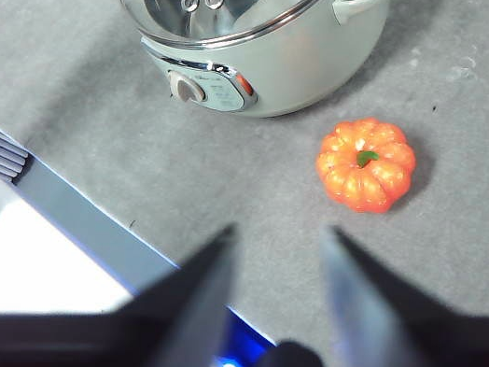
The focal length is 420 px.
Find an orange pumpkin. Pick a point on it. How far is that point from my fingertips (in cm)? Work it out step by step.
Where the fingertips would meet: at (281, 233), depth ≈ 13.4 cm
Orange pumpkin: at (366, 160), depth ≈ 34.6 cm
Forward = object depth − fingertip depth = 34.6 − 13.4 = 21.2 cm
Right of the fingertips ≈ 7.0 cm
Down from the fingertips ≈ -1.9 cm
Straight-line distance = √(forward² + right² + down²) = √(21.2² + 7.0² + (-1.9)²) = 22.4 cm
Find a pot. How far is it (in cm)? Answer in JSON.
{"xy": [254, 34], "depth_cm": 32.3}
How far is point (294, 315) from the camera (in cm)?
36.1
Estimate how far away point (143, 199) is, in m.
0.46
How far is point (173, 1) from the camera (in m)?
0.46
